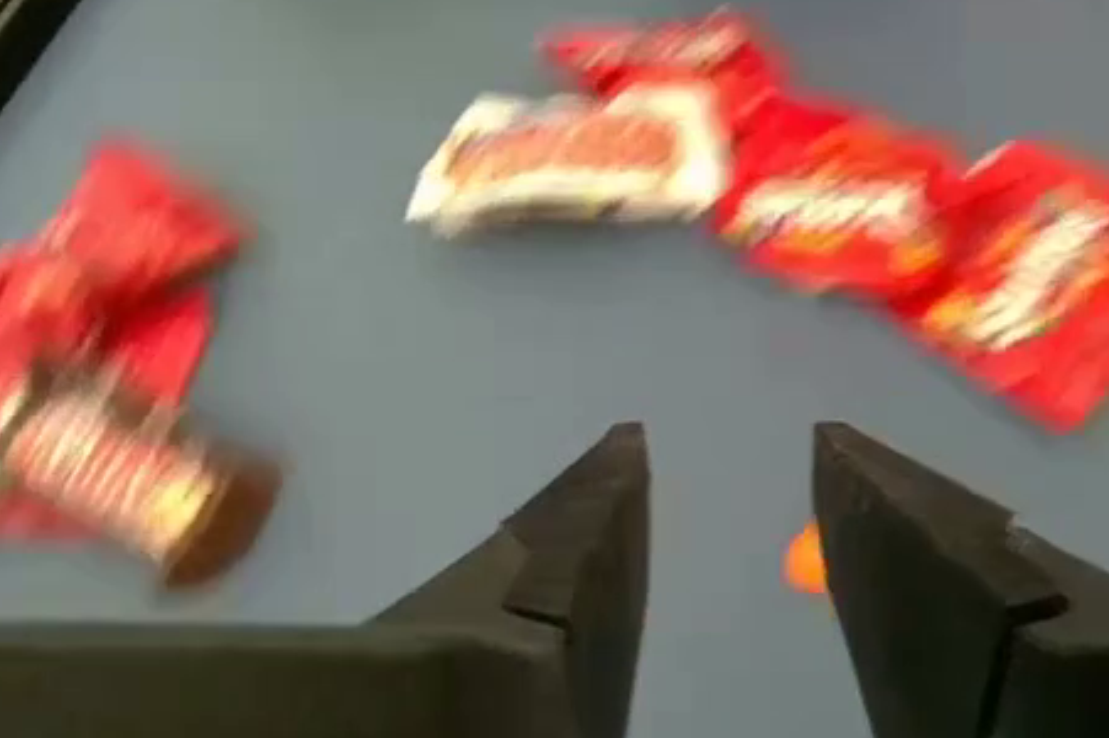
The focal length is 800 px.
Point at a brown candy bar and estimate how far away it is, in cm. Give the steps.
Location: (97, 448)
Edge pixels: (90, 523), (155, 405)
Size in pixels = √((155 - 90)² + (523 - 405)²) = 135 px
True size ≈ 3.5 cm
Depth = focal length × true size / size in pixels = 800 × 3.5 / 135 = 20.7 cm
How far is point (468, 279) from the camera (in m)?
0.263
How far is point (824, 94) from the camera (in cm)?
28.8
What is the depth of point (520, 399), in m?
0.237
